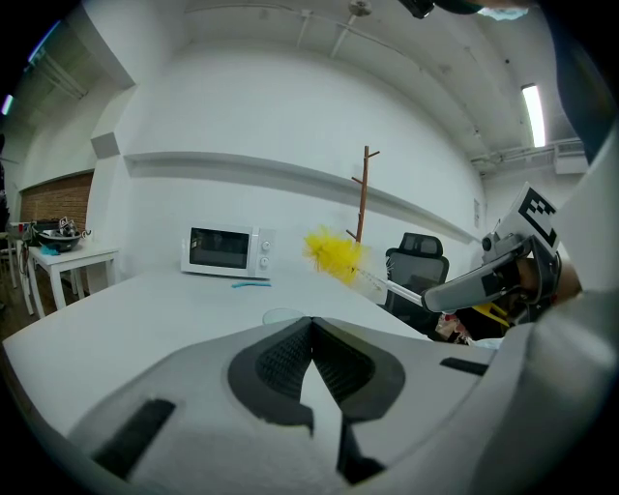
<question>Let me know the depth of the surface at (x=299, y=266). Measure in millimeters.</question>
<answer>1088 mm.</answer>
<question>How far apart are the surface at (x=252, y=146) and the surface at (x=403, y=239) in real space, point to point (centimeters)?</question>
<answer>125.4 cm.</answer>
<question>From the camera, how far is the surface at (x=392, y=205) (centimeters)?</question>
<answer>129.8 cm.</answer>
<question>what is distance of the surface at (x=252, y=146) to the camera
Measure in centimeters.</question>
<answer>82.6 cm.</answer>
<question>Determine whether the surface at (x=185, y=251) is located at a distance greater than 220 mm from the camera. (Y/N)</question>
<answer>Y.</answer>
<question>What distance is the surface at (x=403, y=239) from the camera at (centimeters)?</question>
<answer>98.3 cm.</answer>
